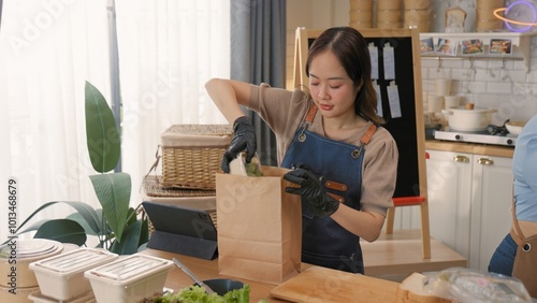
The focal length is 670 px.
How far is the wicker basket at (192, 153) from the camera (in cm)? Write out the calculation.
Edge pixels: (160, 140), (231, 140)
True size ≈ 31.5 cm
Apparent size = 231 − 160 = 71 px
Depth = focal length × true size ÷ apparent size = 670 × 31.5 ÷ 71 = 297.3 cm
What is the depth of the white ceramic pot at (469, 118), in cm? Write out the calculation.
Edge pixels: (441, 111), (495, 112)
True size ≈ 35.1 cm
Apparent size = √((495 − 441)² + (112 − 111)²) = 54 px
Depth = focal length × true size ÷ apparent size = 670 × 35.1 ÷ 54 = 435.5 cm
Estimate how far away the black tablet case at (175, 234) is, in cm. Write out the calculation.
Edge pixels: (142, 202), (216, 257)
True size ≈ 28.3 cm
Apparent size = √((216 − 142)² + (257 − 202)²) = 92 px
Depth = focal length × true size ÷ apparent size = 670 × 28.3 ÷ 92 = 206.1 cm
